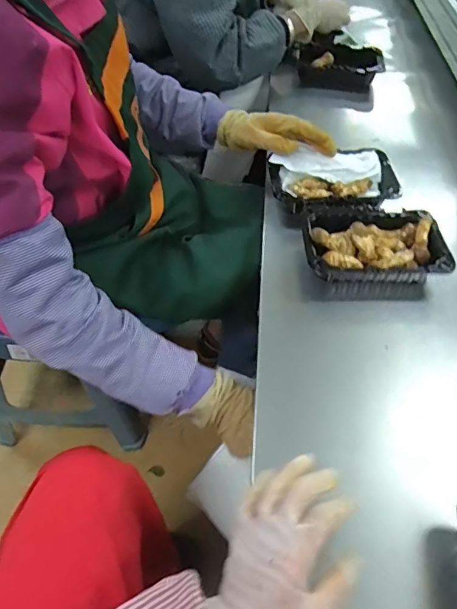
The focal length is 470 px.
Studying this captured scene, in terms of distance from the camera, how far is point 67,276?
482 millimetres

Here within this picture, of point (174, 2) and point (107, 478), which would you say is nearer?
point (107, 478)

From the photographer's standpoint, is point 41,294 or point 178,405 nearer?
point 41,294

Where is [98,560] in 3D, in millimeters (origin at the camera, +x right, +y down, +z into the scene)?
(-112, 220, 408)

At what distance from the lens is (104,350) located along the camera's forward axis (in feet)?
1.63

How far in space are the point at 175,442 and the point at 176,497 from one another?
107 millimetres

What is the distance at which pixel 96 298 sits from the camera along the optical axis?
50.7 cm

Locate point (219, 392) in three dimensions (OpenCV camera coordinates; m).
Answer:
(-0.011, 0.104, 0.555)

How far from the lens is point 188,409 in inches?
21.77

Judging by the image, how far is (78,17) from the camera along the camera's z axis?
466 millimetres

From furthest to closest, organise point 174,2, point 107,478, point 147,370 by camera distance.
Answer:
point 174,2, point 147,370, point 107,478

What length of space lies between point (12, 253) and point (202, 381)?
0.24m

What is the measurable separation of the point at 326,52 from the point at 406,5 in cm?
39.4

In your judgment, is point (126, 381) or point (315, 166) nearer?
point (126, 381)

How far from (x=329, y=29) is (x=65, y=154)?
2.197ft

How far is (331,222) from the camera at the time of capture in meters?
0.63

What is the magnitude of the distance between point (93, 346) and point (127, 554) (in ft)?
0.65

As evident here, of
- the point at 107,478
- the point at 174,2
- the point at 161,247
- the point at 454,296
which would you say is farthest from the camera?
the point at 174,2

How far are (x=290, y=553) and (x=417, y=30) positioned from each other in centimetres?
114.2

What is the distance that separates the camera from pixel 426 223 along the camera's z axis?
62.6 cm

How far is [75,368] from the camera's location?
503mm

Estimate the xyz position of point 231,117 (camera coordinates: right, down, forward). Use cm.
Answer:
(0.5, -26.9, 68.3)

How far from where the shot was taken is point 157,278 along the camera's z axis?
65.7 centimetres
